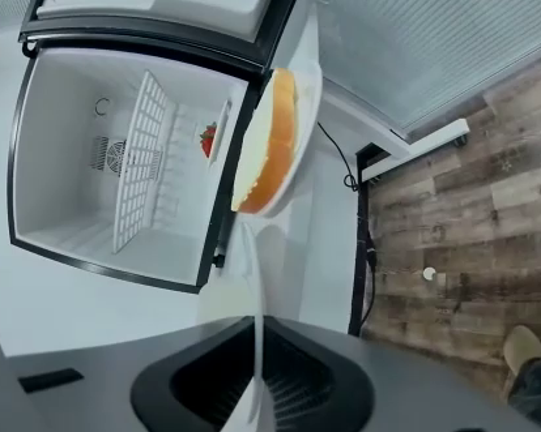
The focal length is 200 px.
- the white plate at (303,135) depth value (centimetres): 12.5
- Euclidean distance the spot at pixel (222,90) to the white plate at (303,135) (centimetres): 29.2
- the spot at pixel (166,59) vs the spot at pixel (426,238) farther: spot at pixel (426,238)
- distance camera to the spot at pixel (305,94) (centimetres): 14.0
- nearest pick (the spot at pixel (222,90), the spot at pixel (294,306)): spot at pixel (294,306)
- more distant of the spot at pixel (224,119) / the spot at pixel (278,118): spot at pixel (224,119)
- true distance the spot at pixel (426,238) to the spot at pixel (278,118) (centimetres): 84.0
